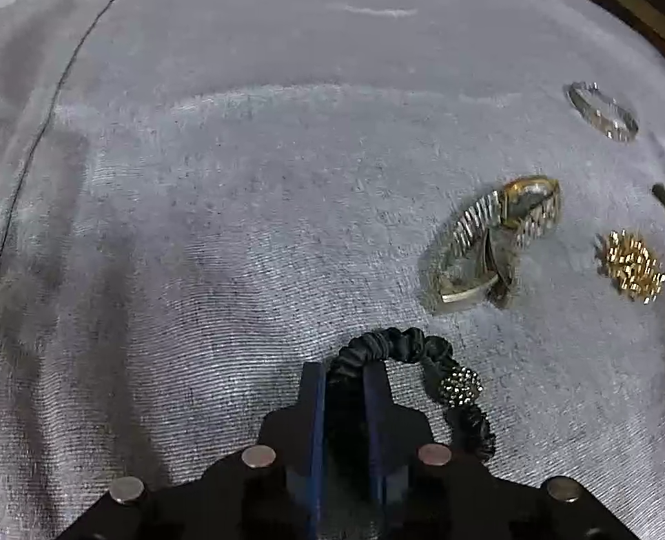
Prompt: How far apart, point to point, are the surface at (281, 177) and the surface at (109, 133)? Reply in plain English.
Response: Straight-line distance, the surface at (281, 177) to the surface at (109, 133): 3.6 in.

Prompt: how far is it the surface at (107, 267) to the surface at (511, 463)
Use a full sentence.
Response: As the crow flies, the surface at (107, 267) to the surface at (511, 463) is 6.1 in.

Prompt: How far is the surface at (633, 17) located from the surface at (240, 307)? Use a full sentence.
Response: The direct distance between the surface at (633, 17) and the surface at (240, 307) works out to 40.9 in.

